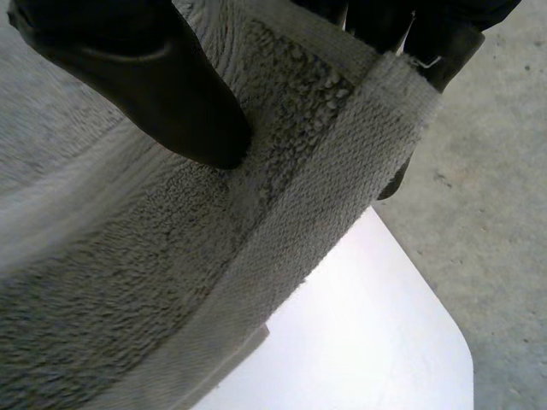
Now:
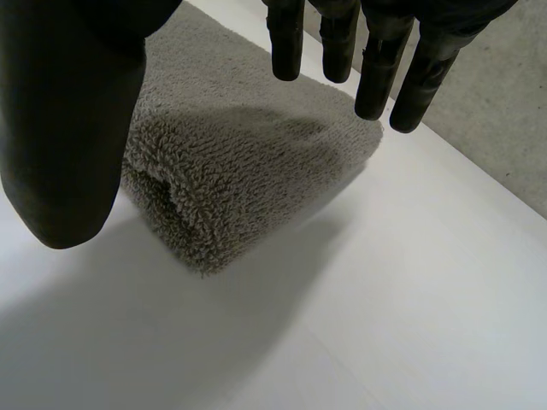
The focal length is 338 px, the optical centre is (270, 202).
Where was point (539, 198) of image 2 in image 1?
[406, 233]
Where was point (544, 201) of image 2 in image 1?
[409, 236]
